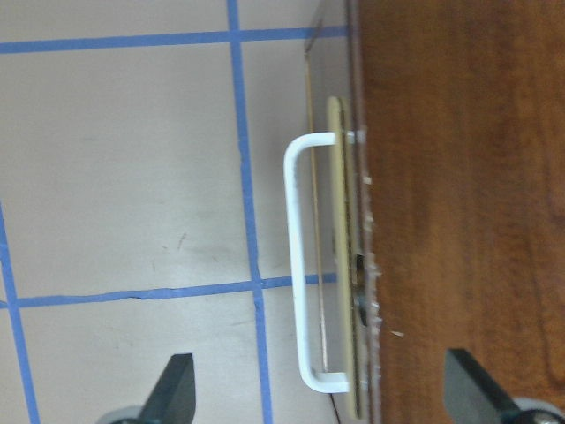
Along the camera's viewing axis, pixel (x=379, y=191) is 19 cm out.
The camera's distance to pixel (x=395, y=283) comes out to 20 cm.
The range from the camera to pixel (x=523, y=143) is 20 cm.
